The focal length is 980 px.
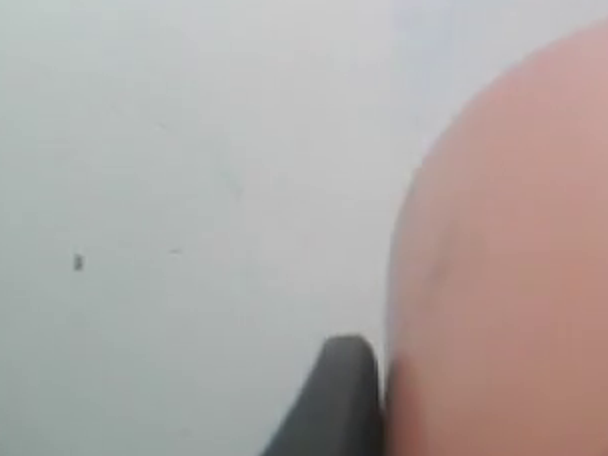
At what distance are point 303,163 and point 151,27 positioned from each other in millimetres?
57

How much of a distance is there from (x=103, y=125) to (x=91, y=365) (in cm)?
6.5

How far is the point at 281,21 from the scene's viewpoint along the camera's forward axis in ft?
0.878

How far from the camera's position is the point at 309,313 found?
26.4cm

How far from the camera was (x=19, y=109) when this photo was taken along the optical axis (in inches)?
11.00

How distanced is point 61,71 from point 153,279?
0.063 meters

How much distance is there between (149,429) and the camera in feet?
0.888

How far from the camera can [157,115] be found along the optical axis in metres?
0.273

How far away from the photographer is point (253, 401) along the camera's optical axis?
26.6cm

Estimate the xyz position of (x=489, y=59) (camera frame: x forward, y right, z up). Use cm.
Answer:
(25.7, 4.9, 4.5)

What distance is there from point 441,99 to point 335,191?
0.123ft

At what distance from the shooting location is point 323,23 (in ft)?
0.871

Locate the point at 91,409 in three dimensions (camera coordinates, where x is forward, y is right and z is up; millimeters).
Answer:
(274, -57, -48)

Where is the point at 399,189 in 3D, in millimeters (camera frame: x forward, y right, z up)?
(260, 25, 10)

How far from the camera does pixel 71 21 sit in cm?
27.7

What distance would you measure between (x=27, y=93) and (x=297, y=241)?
8.6cm

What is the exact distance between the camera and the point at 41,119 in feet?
0.913

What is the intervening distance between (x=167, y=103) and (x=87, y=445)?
9.4 cm
